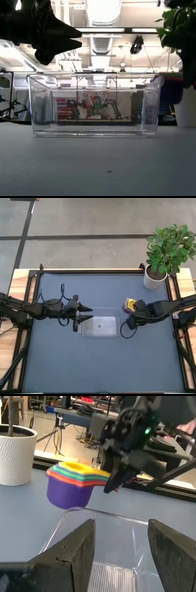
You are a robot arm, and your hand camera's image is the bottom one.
> Along the gripper's pointing direction, how far is the fingertip plane from the measuring cups seen at (73, 482)?
184 millimetres
> Is the measuring cups seen at (73, 482) left or right of the gripper, and by how much?
65 millimetres to the left
